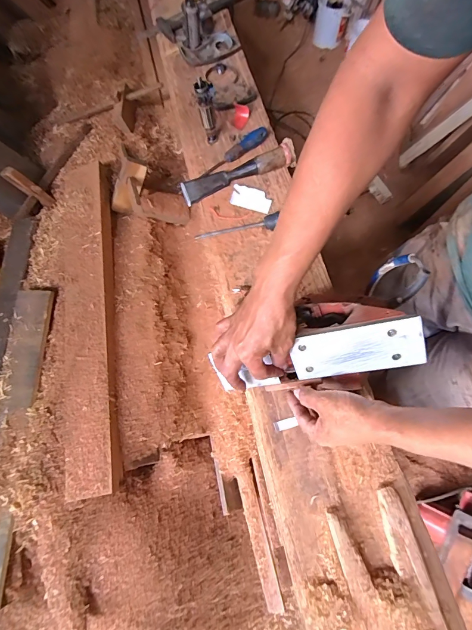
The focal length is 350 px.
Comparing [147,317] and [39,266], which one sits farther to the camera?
[39,266]

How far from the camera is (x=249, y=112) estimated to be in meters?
0.774

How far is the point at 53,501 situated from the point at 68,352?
0.287 meters

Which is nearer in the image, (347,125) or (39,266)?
(347,125)

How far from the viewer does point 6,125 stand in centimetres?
103.9

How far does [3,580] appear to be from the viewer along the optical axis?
0.671 m

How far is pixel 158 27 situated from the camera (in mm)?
927

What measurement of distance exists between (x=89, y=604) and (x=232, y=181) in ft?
2.939

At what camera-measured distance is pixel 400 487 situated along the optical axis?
508 millimetres

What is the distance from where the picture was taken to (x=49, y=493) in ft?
2.182

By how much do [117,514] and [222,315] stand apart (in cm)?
47.2

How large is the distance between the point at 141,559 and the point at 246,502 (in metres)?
0.239

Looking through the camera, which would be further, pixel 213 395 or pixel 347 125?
pixel 213 395

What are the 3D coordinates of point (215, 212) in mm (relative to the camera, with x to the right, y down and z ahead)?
(-41, -204, 690)

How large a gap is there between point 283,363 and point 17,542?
66.9 centimetres

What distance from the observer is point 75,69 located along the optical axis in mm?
1124

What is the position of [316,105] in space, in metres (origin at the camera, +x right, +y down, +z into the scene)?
(0.425, -1.110, 1.836)

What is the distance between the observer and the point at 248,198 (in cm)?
71.7

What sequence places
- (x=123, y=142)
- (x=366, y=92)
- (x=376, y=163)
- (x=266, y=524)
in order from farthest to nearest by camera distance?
1. (x=123, y=142)
2. (x=266, y=524)
3. (x=376, y=163)
4. (x=366, y=92)

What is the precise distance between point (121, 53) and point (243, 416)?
1217 mm

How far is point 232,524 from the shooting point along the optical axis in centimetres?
84.2

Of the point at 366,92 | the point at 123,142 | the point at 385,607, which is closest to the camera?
the point at 366,92

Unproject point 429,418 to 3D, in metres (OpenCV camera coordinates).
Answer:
(0.210, 0.112, 0.376)
